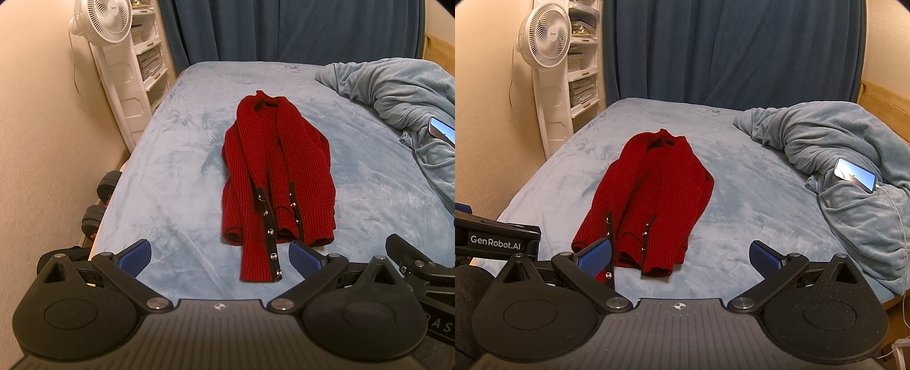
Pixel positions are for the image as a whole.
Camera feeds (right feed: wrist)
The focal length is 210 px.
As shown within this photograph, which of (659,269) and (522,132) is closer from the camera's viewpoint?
(659,269)

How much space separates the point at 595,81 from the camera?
135.9cm

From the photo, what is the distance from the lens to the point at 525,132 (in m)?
0.984

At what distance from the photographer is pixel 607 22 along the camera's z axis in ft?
3.593

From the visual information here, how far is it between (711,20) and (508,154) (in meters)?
1.527

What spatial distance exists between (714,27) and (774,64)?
49.4 cm

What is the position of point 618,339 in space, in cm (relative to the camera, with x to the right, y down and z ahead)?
(-1.6, 3.6, 4.2)

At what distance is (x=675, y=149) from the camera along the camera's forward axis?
0.725 metres

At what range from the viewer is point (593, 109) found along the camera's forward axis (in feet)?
4.676

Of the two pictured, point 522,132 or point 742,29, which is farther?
point 742,29

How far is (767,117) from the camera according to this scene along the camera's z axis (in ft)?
3.333

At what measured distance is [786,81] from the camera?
4.219 ft

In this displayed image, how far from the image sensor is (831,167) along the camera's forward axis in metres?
0.599

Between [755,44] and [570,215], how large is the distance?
150.1 cm

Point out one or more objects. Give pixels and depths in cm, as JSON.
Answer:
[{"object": "rumpled blue blanket", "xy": [822, 137], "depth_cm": 66.6}, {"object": "phone", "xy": [856, 174], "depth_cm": 51.9}]

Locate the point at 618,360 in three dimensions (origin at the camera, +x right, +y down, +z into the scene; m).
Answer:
(-0.014, 0.038, 0.036)

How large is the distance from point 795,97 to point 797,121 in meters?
0.845

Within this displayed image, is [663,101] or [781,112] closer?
[781,112]
